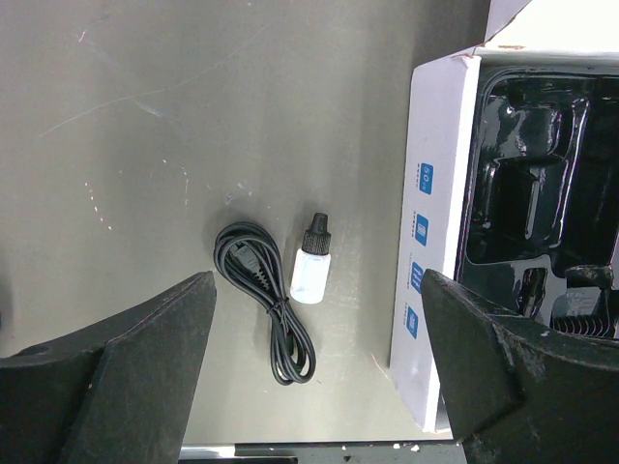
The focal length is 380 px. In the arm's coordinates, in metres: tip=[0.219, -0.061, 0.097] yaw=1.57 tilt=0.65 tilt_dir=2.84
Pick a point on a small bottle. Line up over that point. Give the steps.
Small bottle: at (312, 261)
Where the gripper would land: (287, 229)
Error right in the image ≈ 0.012 m
Error up in the image ≈ -0.017 m
Image right, in the arm's axes = (cos(yaw), sin(yaw)) = (cos(1.57), sin(1.57)) = (0.001, 1.000)
Image up, in the arm's axes = (-sin(yaw), cos(yaw)) = (-1.000, 0.001)
Move = error right × image right + error up × image up = 0.012 × (0.001, 1.000) + (-0.017) × (-1.000, 0.001) = (0.017, 0.012) m
Target = tip + move = (0.219, -0.061) + (0.017, 0.012) = (0.236, -0.049) m
Length of the move = √(0.017² + 0.012²) = 0.021 m
Lined up already (within 0.02 m)? 0.021 ≥ 0.02, so no
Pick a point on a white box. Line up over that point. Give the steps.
White box: at (548, 31)
Where the gripper would land: (287, 229)
Error right in the image ≈ 0.103 m
Error up in the image ≈ 0.097 m
Image right, in the arm's axes = (cos(yaw), sin(yaw)) = (cos(1.57), sin(1.57)) = (0.001, 1.000)
Image up, in the arm's axes = (-sin(yaw), cos(yaw)) = (-1.000, 0.001)
Move = error right × image right + error up × image up = 0.103 × (0.001, 1.000) + 0.097 × (-1.000, 0.001) = (-0.097, 0.103) m
Target = tip + move = (0.219, -0.061) + (-0.097, 0.103) = (0.122, 0.042) m
Length of the move = √((-0.097)² + 0.103²) = 0.141 m
Lined up already (within 0.02 m)? 0.141 ≥ 0.02, so no
